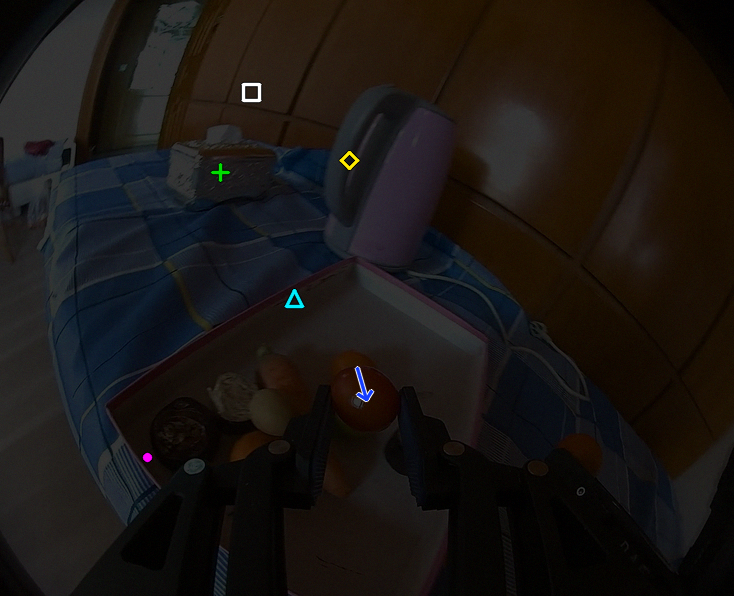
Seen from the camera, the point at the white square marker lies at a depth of 62 cm.
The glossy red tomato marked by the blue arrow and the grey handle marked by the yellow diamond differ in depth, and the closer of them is the glossy red tomato.
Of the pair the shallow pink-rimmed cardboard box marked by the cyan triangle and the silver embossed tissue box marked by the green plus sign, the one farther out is the silver embossed tissue box.
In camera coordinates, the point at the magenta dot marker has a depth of 11 cm.
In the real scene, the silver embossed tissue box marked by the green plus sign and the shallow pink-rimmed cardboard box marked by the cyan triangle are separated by 28 cm, point to point.
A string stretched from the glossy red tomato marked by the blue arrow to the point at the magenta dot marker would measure 13 cm.
